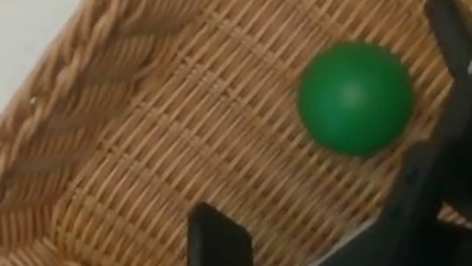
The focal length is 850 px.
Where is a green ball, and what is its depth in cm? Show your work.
Position in the image: (356, 87)
Edges: (298, 99), (412, 99)
Apparent span = 412 − 298 = 114 px
True span ≈ 4.5 cm
Depth = focal length × true span / apparent span = 850 × 4.5 / 114 = 33.6 cm
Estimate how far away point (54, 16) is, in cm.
36.7
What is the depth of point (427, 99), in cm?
35.6
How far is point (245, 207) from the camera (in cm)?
38.2
